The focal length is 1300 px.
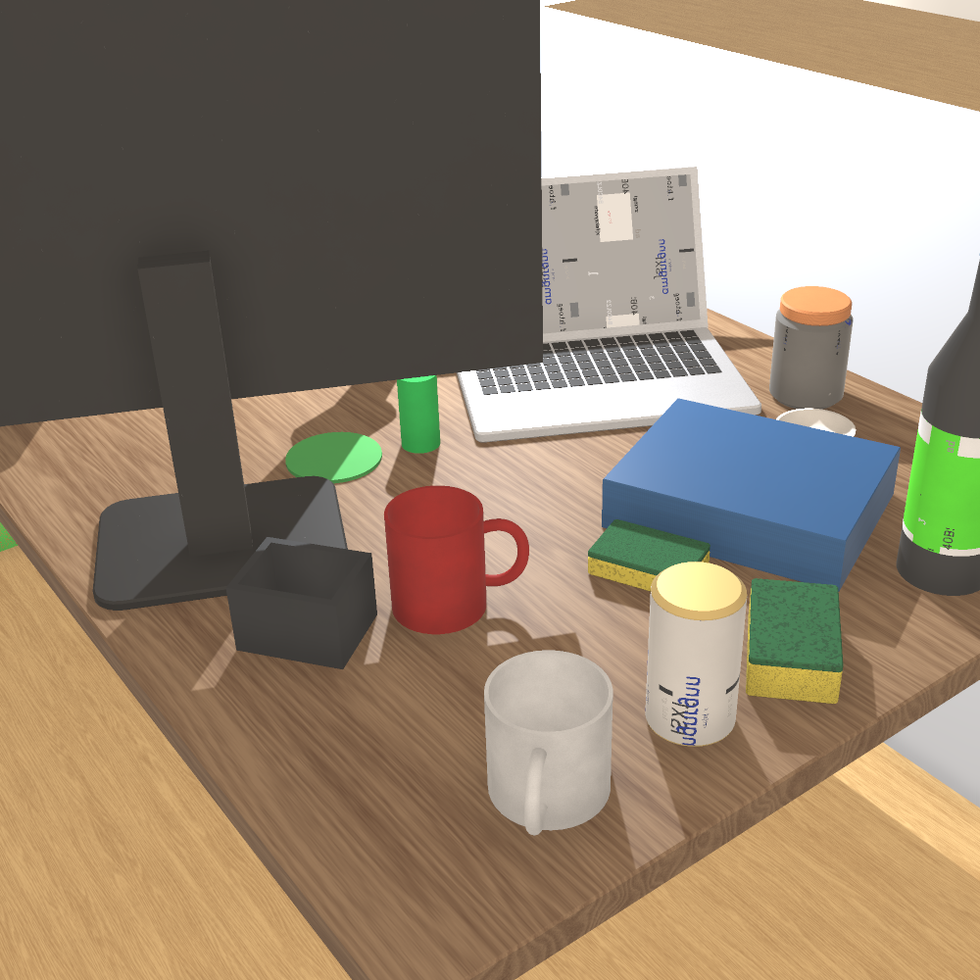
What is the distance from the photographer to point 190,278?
101.7 cm

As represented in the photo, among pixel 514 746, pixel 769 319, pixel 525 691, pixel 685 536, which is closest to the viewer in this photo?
pixel 514 746

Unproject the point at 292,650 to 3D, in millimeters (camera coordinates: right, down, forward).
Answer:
(-156, 127, 1028)

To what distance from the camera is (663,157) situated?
1845mm

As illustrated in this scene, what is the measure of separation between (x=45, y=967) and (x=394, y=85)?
116.8 centimetres

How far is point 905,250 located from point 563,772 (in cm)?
96.4

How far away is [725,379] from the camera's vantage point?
1.402 metres

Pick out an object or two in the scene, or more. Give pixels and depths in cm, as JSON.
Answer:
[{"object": "cylinder", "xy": [418, 414], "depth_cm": 128.6}, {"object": "monitor", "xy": [256, 234], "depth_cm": 103.6}]

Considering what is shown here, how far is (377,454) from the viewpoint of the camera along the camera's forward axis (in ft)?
4.274

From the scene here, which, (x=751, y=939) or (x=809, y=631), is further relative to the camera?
(x=751, y=939)

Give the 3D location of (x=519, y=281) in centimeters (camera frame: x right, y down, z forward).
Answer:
(2.5, -17.7, 110.4)

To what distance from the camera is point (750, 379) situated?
1.427 meters

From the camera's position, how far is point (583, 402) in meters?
1.367

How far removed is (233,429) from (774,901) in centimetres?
97.8

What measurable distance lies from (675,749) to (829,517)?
273 mm

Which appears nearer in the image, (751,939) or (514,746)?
(514,746)

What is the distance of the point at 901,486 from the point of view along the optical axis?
1.230 meters

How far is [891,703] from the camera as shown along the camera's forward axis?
38.21 inches
